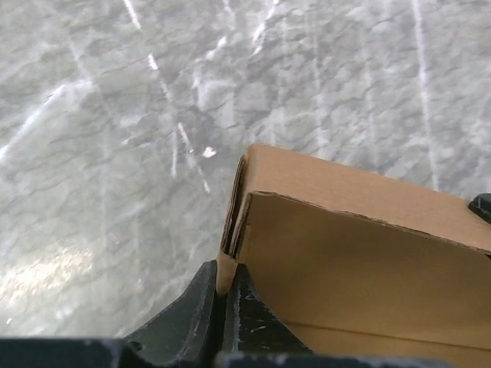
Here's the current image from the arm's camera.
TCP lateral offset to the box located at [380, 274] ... Right: 2.6 inches
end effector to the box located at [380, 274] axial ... 0.6 inches
